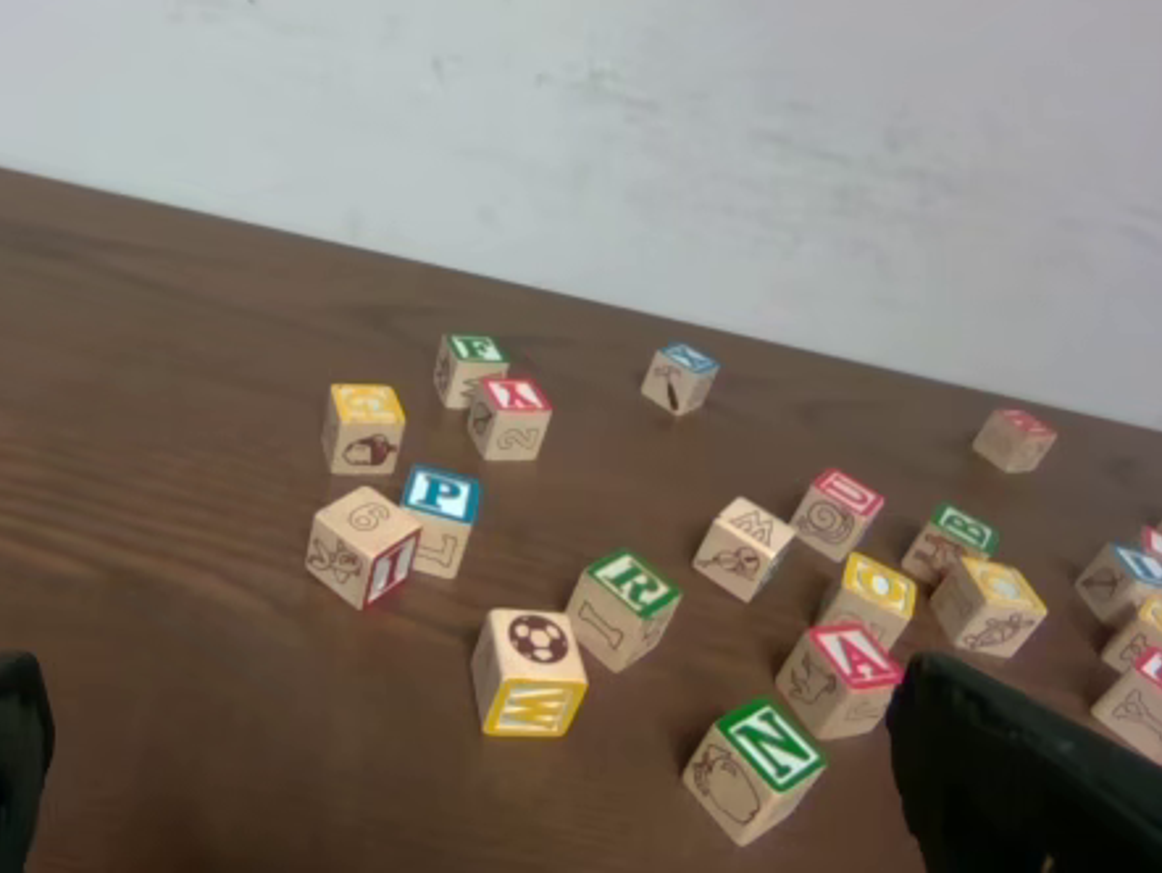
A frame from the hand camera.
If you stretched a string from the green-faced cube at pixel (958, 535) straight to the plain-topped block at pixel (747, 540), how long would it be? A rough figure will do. 5 inches
